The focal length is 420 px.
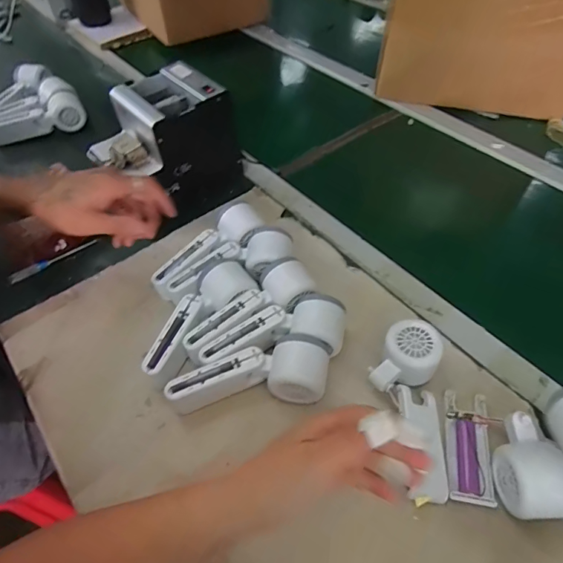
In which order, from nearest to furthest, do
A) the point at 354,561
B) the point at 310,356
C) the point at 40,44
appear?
the point at 354,561
the point at 310,356
the point at 40,44

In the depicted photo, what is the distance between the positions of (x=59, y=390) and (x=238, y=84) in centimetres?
108.7

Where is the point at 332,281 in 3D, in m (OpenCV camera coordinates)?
(0.063, 0.000, 0.523)

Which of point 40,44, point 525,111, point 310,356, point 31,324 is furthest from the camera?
point 40,44

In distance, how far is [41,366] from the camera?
49.0cm

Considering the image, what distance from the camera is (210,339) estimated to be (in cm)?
45.6

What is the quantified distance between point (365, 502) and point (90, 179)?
0.439 m

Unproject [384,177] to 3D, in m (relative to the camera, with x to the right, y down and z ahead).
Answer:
(0.248, -0.251, 1.021)

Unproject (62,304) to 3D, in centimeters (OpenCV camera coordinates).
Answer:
(-28.1, 3.0, 54.3)

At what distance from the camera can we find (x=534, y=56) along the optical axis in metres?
0.688

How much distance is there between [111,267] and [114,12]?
852mm

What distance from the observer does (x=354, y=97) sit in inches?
62.25

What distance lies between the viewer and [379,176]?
102.2cm

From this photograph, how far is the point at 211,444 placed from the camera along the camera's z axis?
444mm

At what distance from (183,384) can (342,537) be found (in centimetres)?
20.0

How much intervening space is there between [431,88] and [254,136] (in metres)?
0.746

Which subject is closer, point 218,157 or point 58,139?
point 218,157

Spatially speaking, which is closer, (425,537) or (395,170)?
(425,537)

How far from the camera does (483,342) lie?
47.8cm

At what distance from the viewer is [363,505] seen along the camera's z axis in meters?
0.382

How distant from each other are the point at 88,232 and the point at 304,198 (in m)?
0.313

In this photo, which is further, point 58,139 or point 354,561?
point 58,139

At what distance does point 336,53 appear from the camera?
134.6cm
